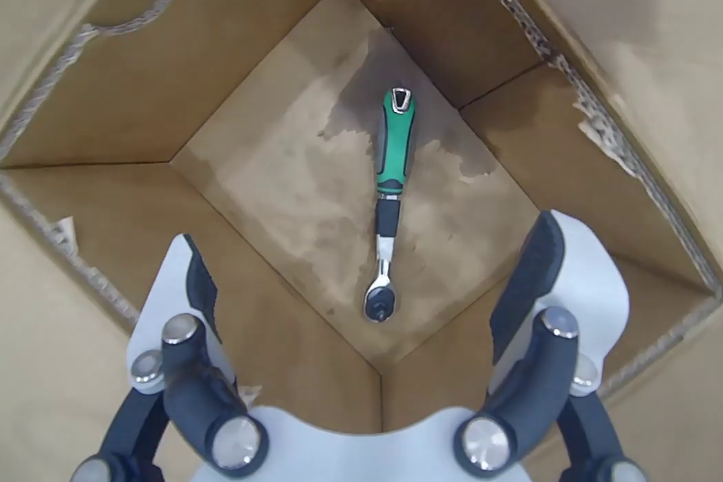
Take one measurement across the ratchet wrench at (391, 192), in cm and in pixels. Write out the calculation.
True size ~ 20.4 cm
Edge pixels: (379, 322), (401, 86)
Apparent size = sqrt((401 - 379)**2 + (322 - 86)**2) = 237 px
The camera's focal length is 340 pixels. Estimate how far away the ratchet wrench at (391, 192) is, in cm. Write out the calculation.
Distance = focal length * true size / apparent size = 340 * 20.4 / 237 = 29.3 cm
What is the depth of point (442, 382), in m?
0.254
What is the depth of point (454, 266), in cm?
31.1
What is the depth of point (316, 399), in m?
0.230
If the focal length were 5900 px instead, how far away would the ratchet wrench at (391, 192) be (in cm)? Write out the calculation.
Distance = focal length * true size / apparent size = 5900 * 20.4 / 237 = 507.8 cm
